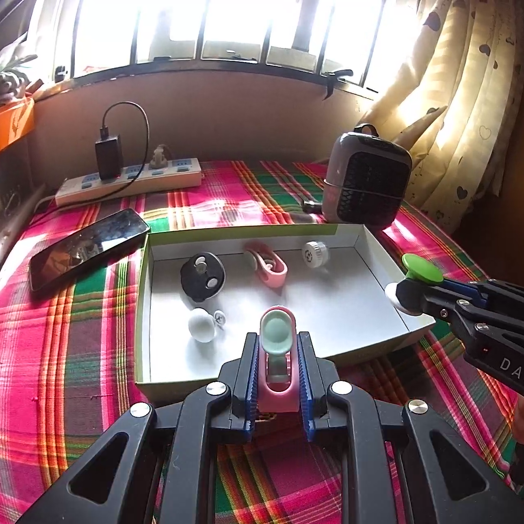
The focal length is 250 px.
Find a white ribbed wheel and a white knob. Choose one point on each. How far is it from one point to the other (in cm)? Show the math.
White ribbed wheel: at (314, 254), depth ~ 24.7 cm
White knob: at (202, 324), depth ~ 17.1 cm
Difference across the image ~ 10.7 cm
Depth difference = 24.7 - 17.1 = 7.6 cm
Distance = sqrt(difference across the image**2 + depth difference**2) = sqrt(10.7**2 + 7.6**2) = 13.1 cm
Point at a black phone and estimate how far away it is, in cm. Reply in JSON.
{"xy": [88, 248], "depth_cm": 21.8}
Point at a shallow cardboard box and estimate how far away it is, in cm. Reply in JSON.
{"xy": [143, 325], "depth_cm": 16.0}
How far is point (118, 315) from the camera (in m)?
0.185
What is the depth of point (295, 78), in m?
0.430
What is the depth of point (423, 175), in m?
0.658
